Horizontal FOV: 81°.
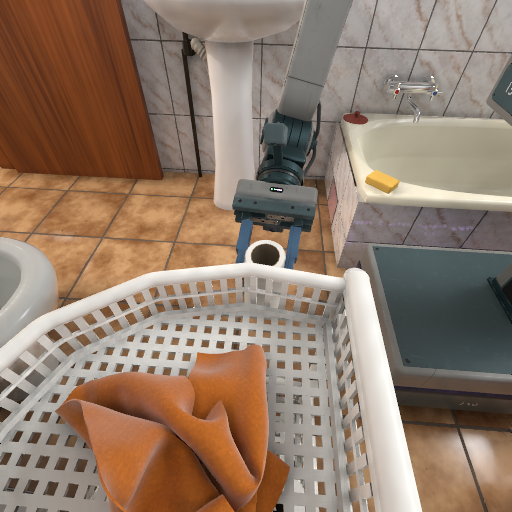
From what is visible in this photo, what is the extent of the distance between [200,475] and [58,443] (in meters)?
0.122

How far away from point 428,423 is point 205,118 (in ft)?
4.888

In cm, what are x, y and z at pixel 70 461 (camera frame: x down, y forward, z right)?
(15.7, 22.9, -14.1)

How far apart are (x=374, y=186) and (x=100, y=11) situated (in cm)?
117.3

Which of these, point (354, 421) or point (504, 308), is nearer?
point (354, 421)

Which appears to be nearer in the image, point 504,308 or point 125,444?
point 125,444

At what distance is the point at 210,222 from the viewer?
1.413 m

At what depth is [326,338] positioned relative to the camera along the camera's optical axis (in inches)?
11.67

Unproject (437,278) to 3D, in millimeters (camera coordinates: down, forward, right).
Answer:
(66, 885, 535)

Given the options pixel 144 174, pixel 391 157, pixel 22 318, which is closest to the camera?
pixel 22 318

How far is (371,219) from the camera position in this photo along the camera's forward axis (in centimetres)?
103.7

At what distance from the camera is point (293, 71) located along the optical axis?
394mm

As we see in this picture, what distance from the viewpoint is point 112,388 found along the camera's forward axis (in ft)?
0.804

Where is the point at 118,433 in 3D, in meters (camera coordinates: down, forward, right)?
(0.112, 0.189, -0.086)

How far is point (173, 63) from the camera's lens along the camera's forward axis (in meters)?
1.297

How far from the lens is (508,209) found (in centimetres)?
95.6

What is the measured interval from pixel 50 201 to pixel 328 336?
1670 mm

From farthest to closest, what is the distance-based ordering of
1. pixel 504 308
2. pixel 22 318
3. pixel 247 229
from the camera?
pixel 504 308
pixel 22 318
pixel 247 229

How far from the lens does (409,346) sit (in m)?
0.739

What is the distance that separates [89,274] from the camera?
3.917 ft

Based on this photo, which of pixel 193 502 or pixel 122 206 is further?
pixel 122 206

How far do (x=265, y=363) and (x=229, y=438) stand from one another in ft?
0.237

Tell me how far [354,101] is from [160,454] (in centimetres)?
150.8
